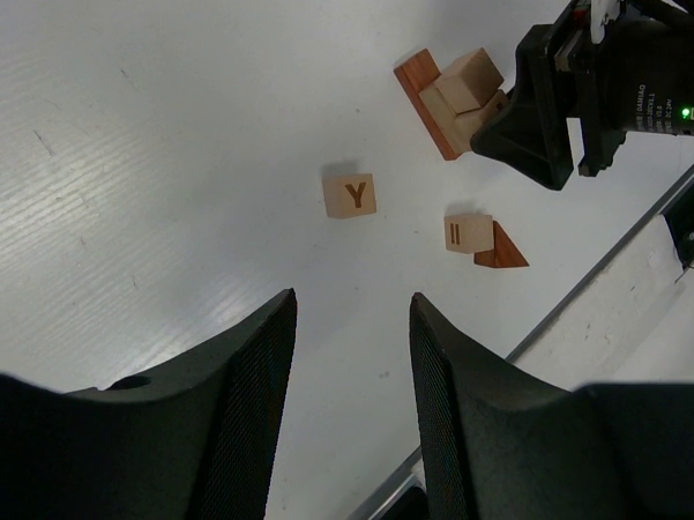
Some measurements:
### As the camera sees it, are both 'the gripper isn't left of the tan cube at 468,234' and 'the tan cube at 468,234 isn't right of the gripper' true?
no

### To move the tan cube at 468,234 closer to the middle of the picture, which way would it have to go, right or left?
left

